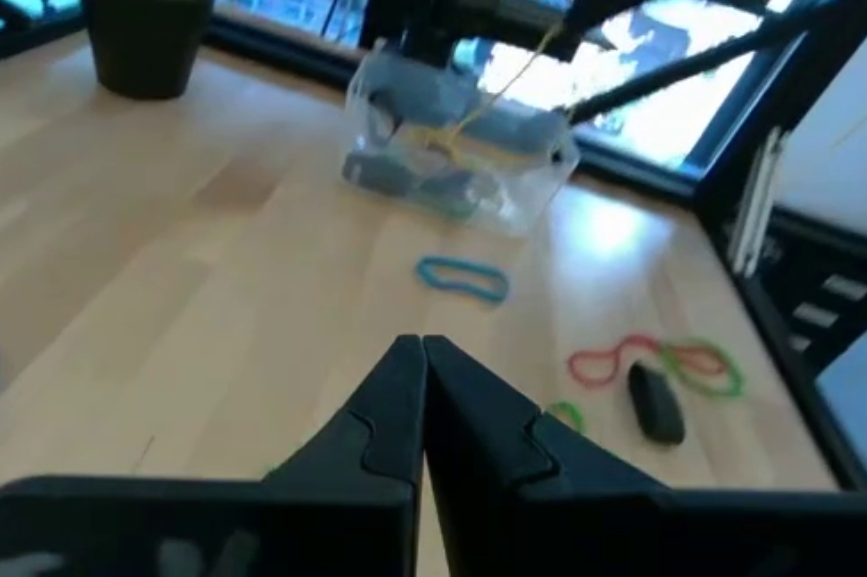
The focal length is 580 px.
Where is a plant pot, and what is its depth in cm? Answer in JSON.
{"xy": [145, 16], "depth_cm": 47.4}
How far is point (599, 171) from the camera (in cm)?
65.4
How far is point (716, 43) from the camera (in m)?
0.56
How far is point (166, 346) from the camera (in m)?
0.32
